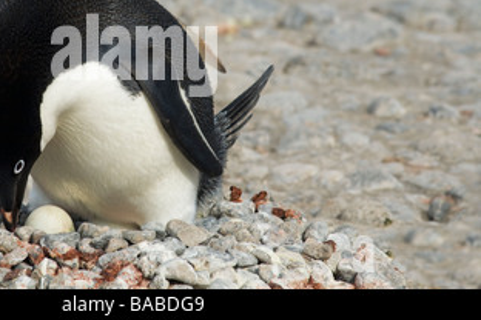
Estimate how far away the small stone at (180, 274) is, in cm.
585.5
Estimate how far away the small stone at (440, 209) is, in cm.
827.3
